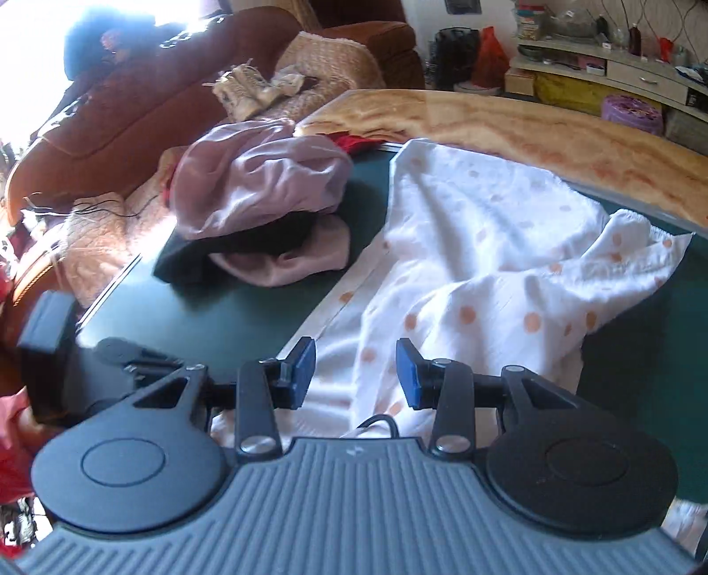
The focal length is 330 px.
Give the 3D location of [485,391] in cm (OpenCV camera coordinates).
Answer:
(3.5, 3.1, 8.1)

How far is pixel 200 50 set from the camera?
1223mm

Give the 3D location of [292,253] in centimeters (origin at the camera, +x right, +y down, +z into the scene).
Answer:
(-7.6, -2.5, 38.2)

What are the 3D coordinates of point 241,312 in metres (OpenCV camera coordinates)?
(-0.132, 0.043, 0.360)

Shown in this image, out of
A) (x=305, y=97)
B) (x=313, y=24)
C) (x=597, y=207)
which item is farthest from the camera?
(x=313, y=24)

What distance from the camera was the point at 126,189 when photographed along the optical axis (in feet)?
3.69

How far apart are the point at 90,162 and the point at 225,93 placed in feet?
2.21

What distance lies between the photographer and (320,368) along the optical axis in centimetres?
28.4

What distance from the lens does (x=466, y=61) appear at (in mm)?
1610

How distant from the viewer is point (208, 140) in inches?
16.16

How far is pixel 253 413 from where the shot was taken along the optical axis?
2.50 inches

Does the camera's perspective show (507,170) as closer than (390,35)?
Yes

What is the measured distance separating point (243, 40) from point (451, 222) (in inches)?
66.13

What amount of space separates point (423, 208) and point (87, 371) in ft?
1.24

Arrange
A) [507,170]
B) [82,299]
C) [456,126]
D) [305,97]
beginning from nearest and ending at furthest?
[507,170], [456,126], [82,299], [305,97]

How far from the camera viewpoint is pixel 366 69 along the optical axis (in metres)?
1.14

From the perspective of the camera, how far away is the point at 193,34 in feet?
3.91

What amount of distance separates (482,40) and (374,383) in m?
2.03

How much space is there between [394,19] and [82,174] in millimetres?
2285

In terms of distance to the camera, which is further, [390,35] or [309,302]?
[390,35]

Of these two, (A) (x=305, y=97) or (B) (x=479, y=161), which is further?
(A) (x=305, y=97)

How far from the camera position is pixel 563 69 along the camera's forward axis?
1231 millimetres

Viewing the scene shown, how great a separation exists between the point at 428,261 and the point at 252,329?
0.20m
